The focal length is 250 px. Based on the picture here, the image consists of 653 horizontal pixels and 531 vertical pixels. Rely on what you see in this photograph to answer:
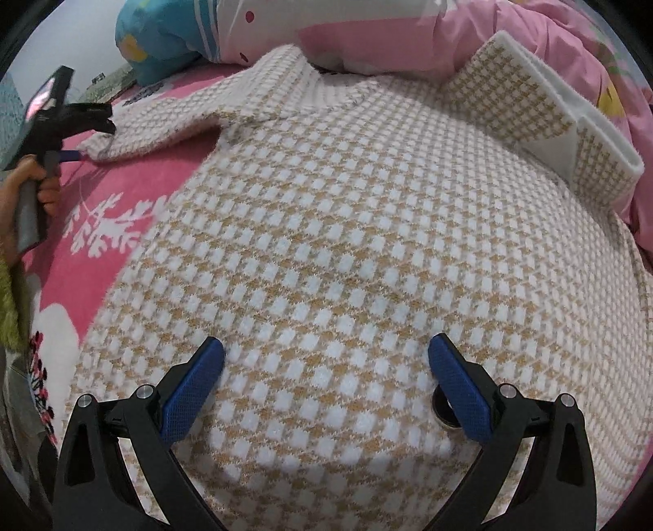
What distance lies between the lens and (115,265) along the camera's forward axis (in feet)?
0.468

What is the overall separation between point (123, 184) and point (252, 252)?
196mm

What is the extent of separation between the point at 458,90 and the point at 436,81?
1.17 inches

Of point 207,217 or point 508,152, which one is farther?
point 508,152

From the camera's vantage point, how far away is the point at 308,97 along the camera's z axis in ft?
0.672

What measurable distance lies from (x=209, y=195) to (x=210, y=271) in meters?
0.054

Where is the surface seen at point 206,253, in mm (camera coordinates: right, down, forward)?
(-65, -9, 127)

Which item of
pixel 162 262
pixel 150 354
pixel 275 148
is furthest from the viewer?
pixel 275 148

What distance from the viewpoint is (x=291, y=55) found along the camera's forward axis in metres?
0.218

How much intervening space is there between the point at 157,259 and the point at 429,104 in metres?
0.295

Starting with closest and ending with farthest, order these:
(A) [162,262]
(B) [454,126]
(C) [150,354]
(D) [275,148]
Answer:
(C) [150,354] → (A) [162,262] → (D) [275,148] → (B) [454,126]

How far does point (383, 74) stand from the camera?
0.816ft

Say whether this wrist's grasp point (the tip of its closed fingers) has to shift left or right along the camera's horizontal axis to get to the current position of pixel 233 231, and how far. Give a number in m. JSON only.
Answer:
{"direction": "left", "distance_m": 0.052}

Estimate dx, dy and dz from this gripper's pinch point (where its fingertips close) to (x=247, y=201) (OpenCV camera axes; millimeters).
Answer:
(-47, -78, 12)

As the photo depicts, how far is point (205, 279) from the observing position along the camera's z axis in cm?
12.1

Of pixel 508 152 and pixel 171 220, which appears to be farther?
pixel 508 152

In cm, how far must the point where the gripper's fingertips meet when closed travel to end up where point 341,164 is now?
11.0

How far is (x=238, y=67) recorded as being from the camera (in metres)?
0.339

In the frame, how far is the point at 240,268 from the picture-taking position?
0.124m

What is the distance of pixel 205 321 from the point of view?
4.36 inches

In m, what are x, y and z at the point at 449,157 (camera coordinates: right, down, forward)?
(0.100, -0.092, 0.171)

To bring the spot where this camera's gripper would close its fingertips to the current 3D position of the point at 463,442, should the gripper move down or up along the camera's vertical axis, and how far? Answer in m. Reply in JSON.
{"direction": "down", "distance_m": 0.041}

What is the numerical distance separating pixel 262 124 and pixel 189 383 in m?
0.183

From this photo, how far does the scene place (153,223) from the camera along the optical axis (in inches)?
5.40

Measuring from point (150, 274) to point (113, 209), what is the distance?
12.6 centimetres

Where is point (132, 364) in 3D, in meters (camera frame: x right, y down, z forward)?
(-0.102, 0.050, 0.097)

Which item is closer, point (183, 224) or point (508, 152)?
point (183, 224)
